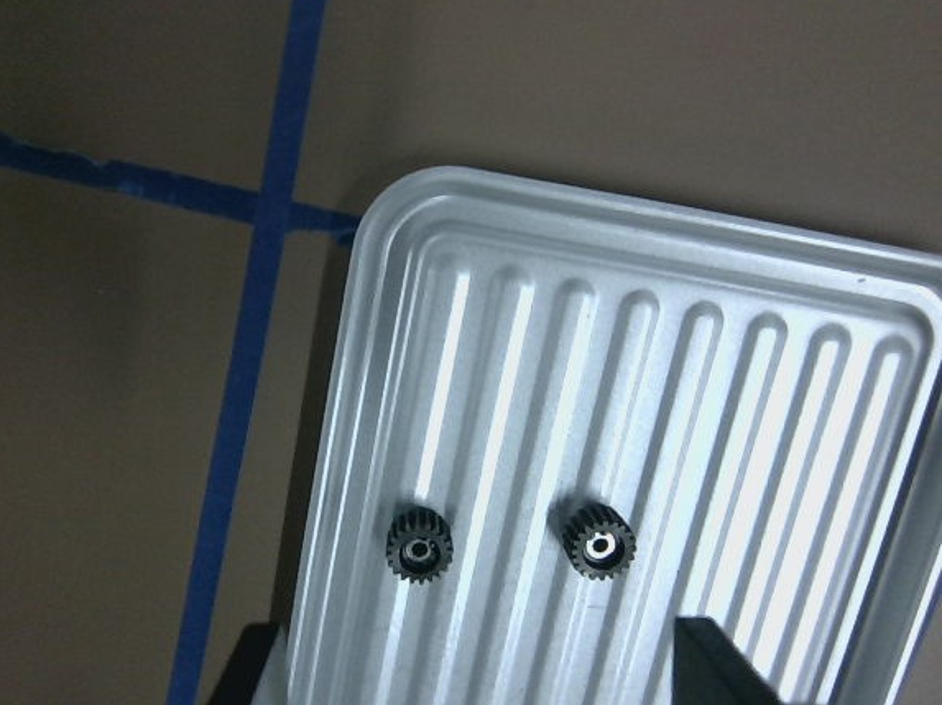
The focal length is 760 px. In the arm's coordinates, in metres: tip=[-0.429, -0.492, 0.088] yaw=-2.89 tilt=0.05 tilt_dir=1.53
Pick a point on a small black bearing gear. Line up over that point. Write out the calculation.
Small black bearing gear: at (418, 538)
Where the gripper would land: (459, 505)
Gap right in the picture ≈ -0.013 m
Gap up in the picture ≈ -0.008 m
Picture right, in the arm's axes = (cos(yaw), sin(yaw)) = (cos(-2.89), sin(-2.89)) = (-0.969, -0.249)
Picture up, in the arm's axes = (-sin(yaw), cos(yaw)) = (0.249, -0.969)
Move = gap right × picture right + gap up × picture up = -0.013 × (-0.969, -0.249) + (-0.008) × (0.249, -0.969) = (0.011, 0.011) m
New position = tip + move = (-0.429, -0.492) + (0.011, 0.011) = (-0.418, -0.481) m
Length of the move = √(0.011² + 0.011²) = 0.016 m
Lined up already (within 0.02 m)? 0.016 < 0.02, so yes
